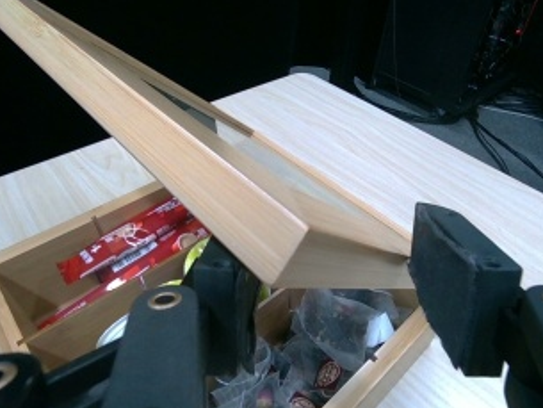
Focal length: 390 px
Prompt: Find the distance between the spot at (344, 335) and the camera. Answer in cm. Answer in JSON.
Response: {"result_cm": 23.2}

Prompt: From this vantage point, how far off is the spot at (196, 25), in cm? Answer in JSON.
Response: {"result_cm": 105.8}

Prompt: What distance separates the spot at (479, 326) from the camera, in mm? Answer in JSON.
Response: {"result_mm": 69}

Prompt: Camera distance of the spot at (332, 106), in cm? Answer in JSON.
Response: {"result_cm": 57.1}

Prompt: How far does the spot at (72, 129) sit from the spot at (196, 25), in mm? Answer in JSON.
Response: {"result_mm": 425}

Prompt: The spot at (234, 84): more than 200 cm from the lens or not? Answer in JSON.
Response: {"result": false}

